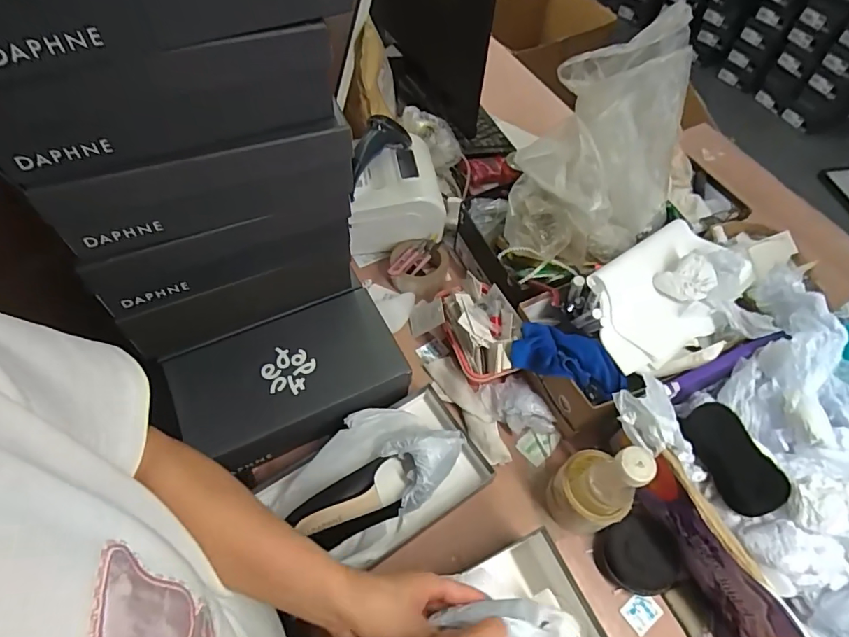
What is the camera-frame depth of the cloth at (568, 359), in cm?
69.5
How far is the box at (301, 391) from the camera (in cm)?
69.7
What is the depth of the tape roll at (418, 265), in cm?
86.1
